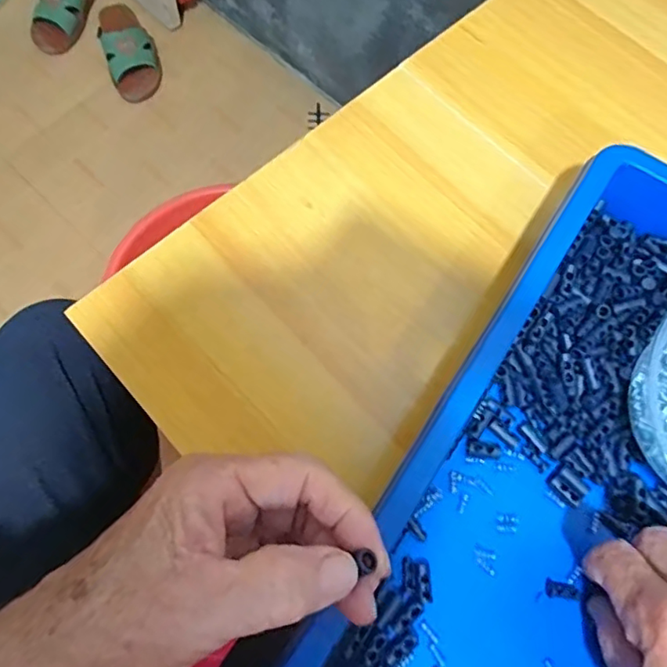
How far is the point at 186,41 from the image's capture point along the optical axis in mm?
998

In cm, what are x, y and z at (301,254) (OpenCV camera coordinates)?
(-2.1, -5.1, 35.7)

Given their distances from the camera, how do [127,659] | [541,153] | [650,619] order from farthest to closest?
[541,153], [650,619], [127,659]

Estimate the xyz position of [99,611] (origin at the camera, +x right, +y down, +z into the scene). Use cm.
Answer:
(-7.4, 8.7, 17.7)

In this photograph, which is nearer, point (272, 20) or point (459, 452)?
point (459, 452)

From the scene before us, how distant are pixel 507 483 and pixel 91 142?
3.027ft

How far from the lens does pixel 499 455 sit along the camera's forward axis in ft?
1.055

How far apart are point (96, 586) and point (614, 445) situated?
0.280 m

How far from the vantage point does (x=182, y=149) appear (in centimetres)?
95.4

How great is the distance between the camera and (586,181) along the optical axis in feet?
1.032

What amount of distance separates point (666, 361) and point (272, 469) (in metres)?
0.249

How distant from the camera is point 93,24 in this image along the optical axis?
3.221ft

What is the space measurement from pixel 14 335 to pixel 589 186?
41.3cm

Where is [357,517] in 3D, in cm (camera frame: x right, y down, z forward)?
(0.8, 6.7, 21.0)

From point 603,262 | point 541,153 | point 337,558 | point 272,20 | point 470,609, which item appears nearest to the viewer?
point 337,558

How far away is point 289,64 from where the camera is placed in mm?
1021

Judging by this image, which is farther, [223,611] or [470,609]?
[470,609]

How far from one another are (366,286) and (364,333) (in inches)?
1.18

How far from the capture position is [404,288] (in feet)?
1.163

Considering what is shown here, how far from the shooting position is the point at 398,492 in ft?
0.843

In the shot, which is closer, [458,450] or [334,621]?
[334,621]

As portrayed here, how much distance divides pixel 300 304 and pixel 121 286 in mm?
110

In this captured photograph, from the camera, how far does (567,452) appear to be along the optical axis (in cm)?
32.6
